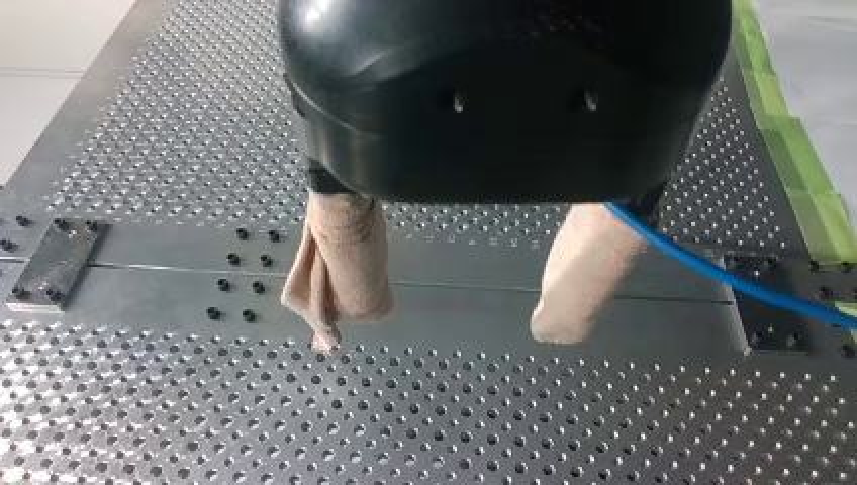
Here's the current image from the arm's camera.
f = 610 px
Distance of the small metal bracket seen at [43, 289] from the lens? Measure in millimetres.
Depth: 532 millimetres.
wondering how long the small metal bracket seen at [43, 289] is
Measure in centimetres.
Estimated 9.7 centimetres.
